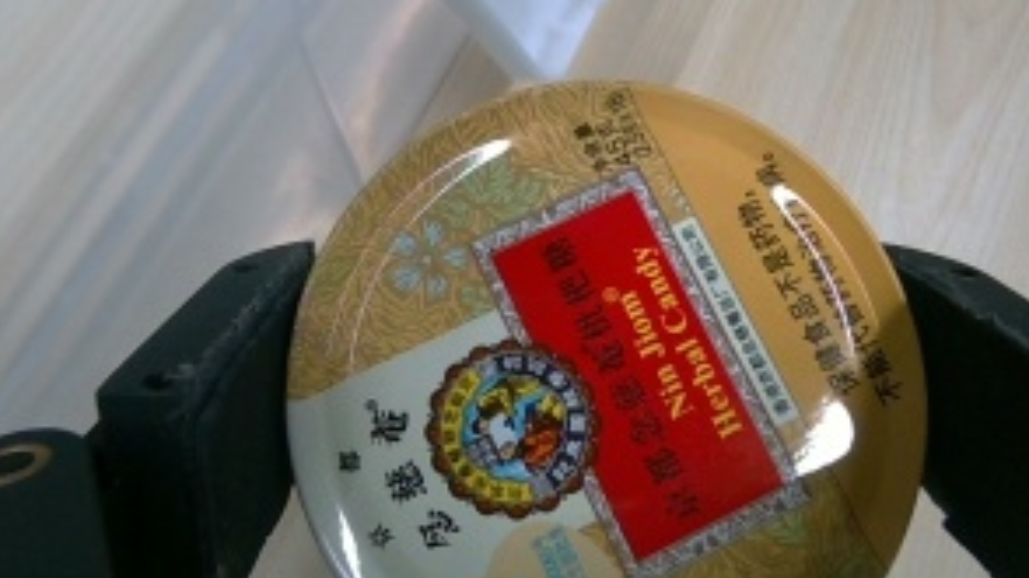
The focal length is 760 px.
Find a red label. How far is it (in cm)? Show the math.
Position in the image: (589, 274)
Endpoints: (560, 221), (712, 525)
Span in pixels = √((712 - 560)² + (525 - 221)²) = 340 px
Real span ≈ 3.3 cm
Distance = focal length × real span / span in pixels = 760 × 3.3 / 340 = 7.4 cm
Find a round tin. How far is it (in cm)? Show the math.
Position in the image: (610, 390)
Endpoints: (292, 371), (918, 371)
Span in pixels = 918 - 292 = 626 px
Real span ≈ 6.4 cm
Distance = focal length × real span / span in pixels = 760 × 6.4 / 626 = 7.8 cm
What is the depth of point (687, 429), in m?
0.07
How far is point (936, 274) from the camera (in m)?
0.08
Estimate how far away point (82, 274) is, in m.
0.20
